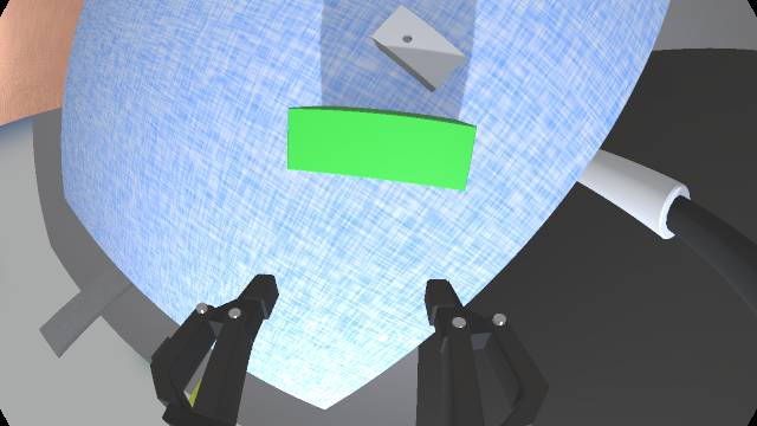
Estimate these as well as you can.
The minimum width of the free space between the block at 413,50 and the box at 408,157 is 23 millimetres.
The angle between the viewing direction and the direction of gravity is 24°.
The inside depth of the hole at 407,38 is 14 millimetres.
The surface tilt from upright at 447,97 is 90°.
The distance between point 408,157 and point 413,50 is 88 millimetres.
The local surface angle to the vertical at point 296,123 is 90°.
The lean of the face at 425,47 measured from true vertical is 90°.
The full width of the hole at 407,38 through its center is 7 millimetres.
